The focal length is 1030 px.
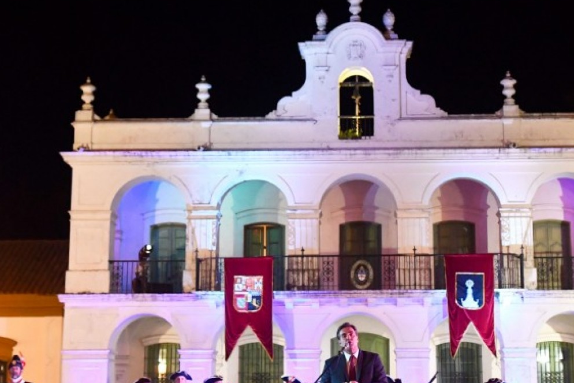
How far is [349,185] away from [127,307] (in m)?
6.69

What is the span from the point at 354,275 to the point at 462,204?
4.25 meters

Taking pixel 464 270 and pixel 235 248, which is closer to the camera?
pixel 464 270

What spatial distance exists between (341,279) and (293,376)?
3.42m

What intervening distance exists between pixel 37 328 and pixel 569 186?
47.9 ft

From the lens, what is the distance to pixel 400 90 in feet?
85.2

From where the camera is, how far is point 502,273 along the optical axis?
2490cm

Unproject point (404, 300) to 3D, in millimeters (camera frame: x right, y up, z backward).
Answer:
(2827, -2612, -24695)

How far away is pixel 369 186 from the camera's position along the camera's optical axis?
91.1 ft

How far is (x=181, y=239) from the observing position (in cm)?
2813

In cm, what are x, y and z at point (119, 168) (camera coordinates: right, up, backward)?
(-421, 58, -2624)

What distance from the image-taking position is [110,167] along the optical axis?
2625 cm

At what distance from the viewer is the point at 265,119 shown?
26.2m

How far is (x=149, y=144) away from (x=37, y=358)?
6259 millimetres

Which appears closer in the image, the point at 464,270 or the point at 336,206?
the point at 464,270

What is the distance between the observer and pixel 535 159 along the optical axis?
82.8ft

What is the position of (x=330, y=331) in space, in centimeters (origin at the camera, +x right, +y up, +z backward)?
(110, -358, -2625)

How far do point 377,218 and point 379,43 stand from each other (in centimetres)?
470

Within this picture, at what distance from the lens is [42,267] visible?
2849 cm

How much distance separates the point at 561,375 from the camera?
88.6 feet
